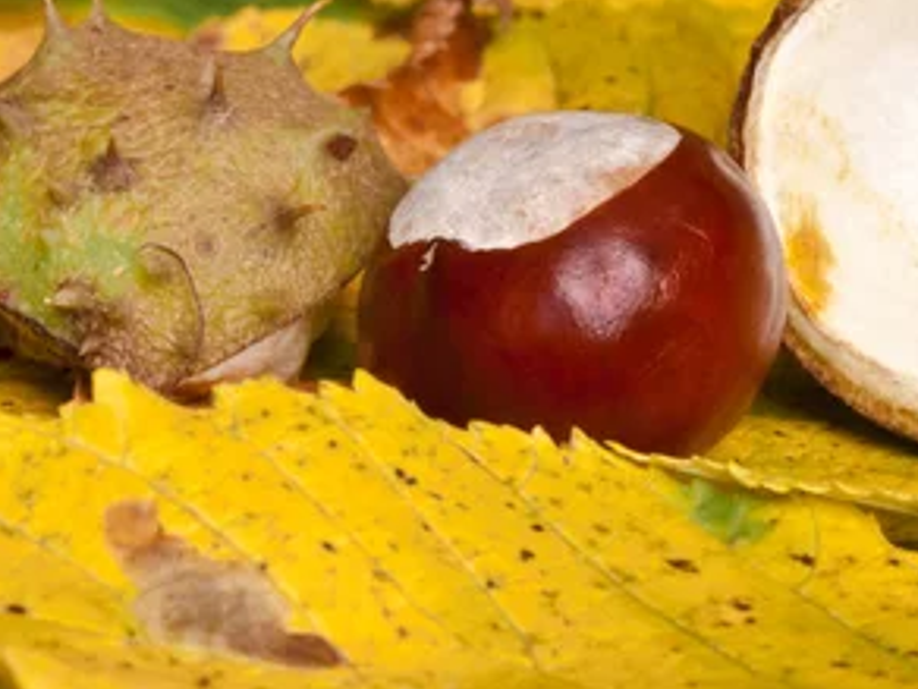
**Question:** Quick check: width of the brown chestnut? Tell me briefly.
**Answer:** The real width of the brown chestnut is roughly 0.032 m.

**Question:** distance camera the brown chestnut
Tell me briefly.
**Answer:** The brown chestnut is at a depth of 0.258 m.

